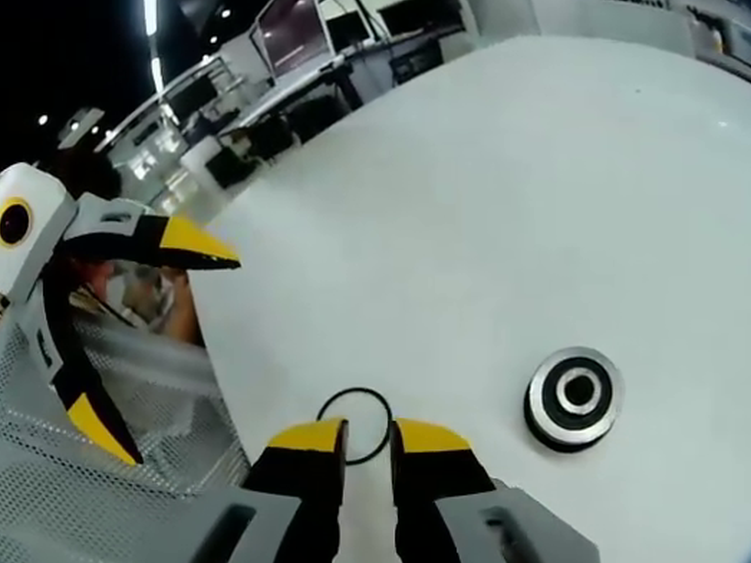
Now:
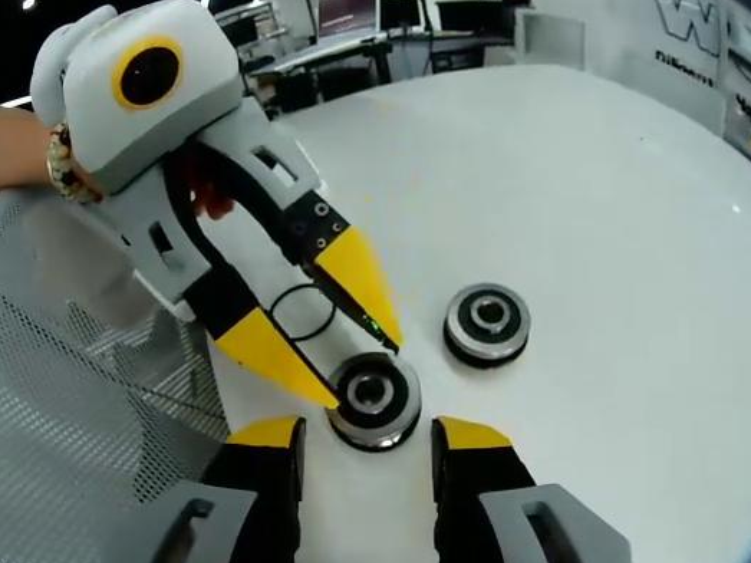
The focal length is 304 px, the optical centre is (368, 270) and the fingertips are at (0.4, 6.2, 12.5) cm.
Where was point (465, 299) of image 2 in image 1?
[548, 378]
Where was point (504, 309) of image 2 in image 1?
[594, 382]
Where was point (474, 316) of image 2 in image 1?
[562, 400]
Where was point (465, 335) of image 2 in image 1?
[554, 424]
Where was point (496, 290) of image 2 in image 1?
[579, 357]
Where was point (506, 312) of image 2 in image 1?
[596, 386]
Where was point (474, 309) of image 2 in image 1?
[560, 390]
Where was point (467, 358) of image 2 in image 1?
[559, 446]
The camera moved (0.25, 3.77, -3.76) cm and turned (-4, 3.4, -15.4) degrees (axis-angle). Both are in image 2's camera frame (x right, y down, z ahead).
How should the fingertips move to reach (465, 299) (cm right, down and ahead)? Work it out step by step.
Same point in image 1: (548, 378)
Lens distortion: too large to triangulate
Estimated depth ~ 14.5 cm
Right of the camera ~ 4.8 cm
Down from the camera ~ 1.4 cm
From the fingertips = (right, down, depth) - fingertips = (4.8, 1.4, 14.5) - (0.4, 6.2, 12.5) = (4.4, -4.8, 2.0) cm
Is that point where the fingertips would close? no
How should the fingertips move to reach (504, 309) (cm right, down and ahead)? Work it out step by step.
Same point in image 1: (594, 382)
Lens distortion: too large to triangulate
Estimated depth ~ 13.2 cm
Right of the camera ~ 6.4 cm
Down from the camera ~ 1.8 cm
From the fingertips = (right, down, depth) - fingertips = (6.4, 1.8, 13.2) - (0.4, 6.2, 12.5) = (6.0, -4.4, 0.7) cm
Is that point where the fingertips would close? no
